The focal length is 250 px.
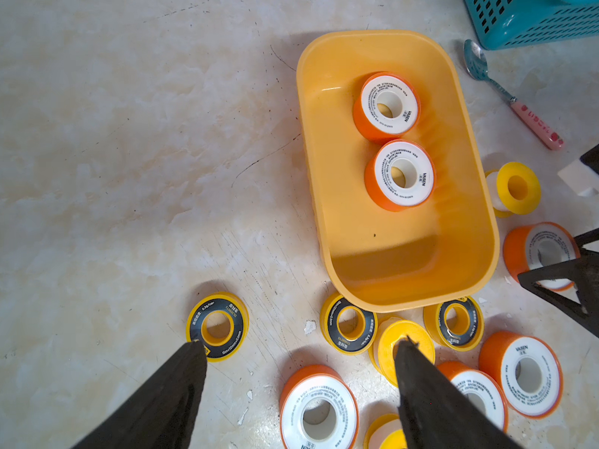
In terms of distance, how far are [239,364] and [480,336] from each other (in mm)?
239

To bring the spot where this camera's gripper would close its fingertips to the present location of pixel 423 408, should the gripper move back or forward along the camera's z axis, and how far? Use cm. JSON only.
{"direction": "back", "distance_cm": 1.9}

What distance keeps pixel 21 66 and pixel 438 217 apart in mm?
467

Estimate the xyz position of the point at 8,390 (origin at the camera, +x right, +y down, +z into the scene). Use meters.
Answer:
(-0.247, 0.132, 0.211)

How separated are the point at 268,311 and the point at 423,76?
288mm

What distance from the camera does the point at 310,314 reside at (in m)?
0.256

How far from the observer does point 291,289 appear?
256 mm

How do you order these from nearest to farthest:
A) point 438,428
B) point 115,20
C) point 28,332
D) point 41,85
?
1. point 438,428
2. point 28,332
3. point 41,85
4. point 115,20

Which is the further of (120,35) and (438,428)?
(120,35)

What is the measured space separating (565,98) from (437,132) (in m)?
0.225

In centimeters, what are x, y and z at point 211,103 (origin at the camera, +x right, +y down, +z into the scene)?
(-9.7, -12.5, 27.1)

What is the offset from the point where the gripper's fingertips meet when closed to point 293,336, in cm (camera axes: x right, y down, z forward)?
(-0.4, 5.5, 15.4)

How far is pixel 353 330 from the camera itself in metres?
0.255

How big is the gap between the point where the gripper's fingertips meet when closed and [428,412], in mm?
45

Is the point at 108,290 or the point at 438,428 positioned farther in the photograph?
the point at 108,290

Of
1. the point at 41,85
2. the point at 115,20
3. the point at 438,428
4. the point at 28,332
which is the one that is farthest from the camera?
the point at 115,20

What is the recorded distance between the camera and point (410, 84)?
0.286 m

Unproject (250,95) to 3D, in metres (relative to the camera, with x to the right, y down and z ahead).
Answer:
(-0.056, -0.136, 0.279)

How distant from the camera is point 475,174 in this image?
9.59 inches

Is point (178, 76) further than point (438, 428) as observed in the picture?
Yes

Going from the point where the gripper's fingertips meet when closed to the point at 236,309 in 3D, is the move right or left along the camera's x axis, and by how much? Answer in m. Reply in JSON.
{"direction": "left", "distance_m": 0.056}

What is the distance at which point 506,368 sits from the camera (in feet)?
0.837

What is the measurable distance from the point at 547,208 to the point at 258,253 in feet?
1.155

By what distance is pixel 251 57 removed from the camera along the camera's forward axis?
28.6 cm

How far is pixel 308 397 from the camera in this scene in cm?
22.1

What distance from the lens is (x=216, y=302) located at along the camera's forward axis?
0.228m
